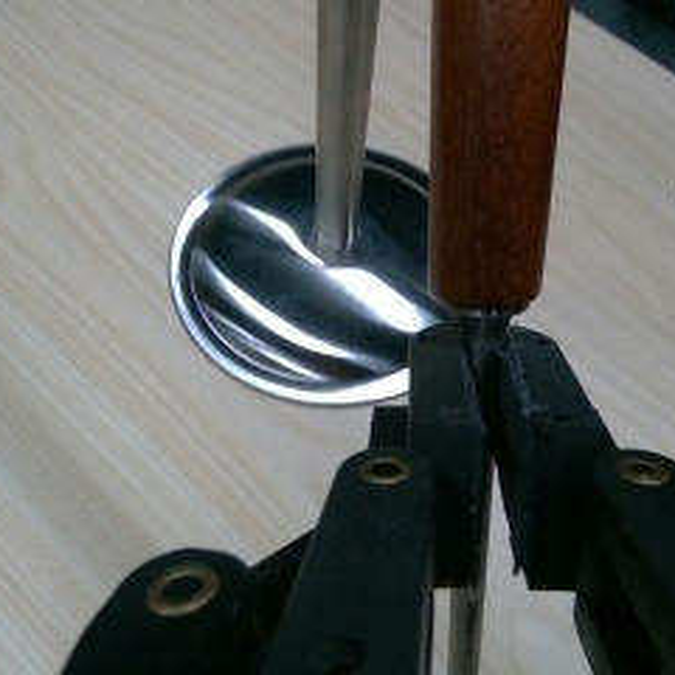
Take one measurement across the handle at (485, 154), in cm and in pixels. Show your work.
Actual size: about 1.7 cm
Endpoints: (430, 153), (551, 156)
Apparent size = sqrt((551 - 430)^2 + (156 - 153)^2) = 121 px
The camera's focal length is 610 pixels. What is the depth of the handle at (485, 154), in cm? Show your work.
Depth = focal length * actual size / apparent size = 610 * 1.7 / 121 = 8.6 cm
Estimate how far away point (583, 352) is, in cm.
28.8
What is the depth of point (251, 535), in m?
0.225
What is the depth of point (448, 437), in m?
0.076
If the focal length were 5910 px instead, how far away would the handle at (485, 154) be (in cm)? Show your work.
Depth = focal length * actual size / apparent size = 5910 * 1.7 / 121 = 83.0 cm
